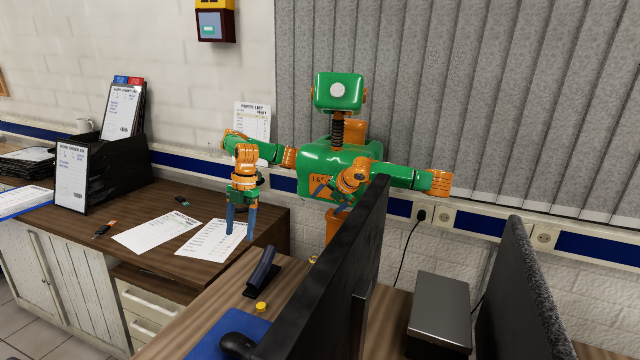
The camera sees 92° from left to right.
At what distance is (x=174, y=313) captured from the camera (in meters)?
1.185

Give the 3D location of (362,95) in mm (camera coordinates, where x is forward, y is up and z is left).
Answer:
(911, 250, -126)

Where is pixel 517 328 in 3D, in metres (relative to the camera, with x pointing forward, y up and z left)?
(0.608, -0.293, -0.390)

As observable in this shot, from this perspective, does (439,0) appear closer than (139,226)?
Yes

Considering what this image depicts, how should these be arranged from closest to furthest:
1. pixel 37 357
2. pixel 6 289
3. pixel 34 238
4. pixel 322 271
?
pixel 322 271 → pixel 34 238 → pixel 37 357 → pixel 6 289

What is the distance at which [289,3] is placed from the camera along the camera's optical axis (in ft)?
3.913

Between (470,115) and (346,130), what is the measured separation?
17.18 inches

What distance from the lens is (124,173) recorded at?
5.386 feet

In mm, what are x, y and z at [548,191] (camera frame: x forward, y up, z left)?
(1070, -40, -794)

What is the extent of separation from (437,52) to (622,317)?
1.214 meters

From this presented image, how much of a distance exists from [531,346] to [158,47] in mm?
1847

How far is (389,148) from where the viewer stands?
1.230m

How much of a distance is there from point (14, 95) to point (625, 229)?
352.3cm

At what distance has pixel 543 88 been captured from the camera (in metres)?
0.977

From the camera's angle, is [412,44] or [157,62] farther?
[157,62]

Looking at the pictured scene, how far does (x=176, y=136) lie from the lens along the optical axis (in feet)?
5.682

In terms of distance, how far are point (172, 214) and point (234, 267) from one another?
566mm

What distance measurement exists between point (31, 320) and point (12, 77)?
5.373 feet

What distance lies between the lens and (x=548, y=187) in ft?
3.497

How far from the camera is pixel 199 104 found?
159.3cm

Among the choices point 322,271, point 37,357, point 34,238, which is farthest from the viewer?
point 37,357

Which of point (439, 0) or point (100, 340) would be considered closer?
point (439, 0)

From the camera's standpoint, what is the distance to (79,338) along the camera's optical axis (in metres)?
1.664
